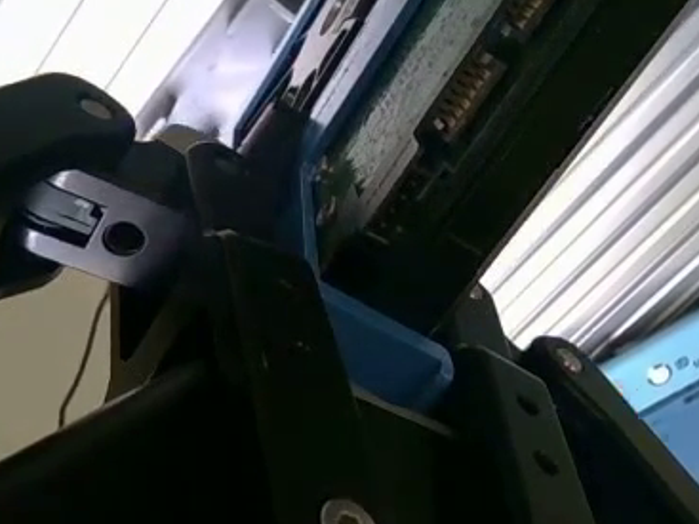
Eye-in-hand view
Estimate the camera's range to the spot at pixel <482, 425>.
9.9 cm
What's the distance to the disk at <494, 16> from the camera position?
11.2 cm
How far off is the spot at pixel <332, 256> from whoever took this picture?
12.2 cm
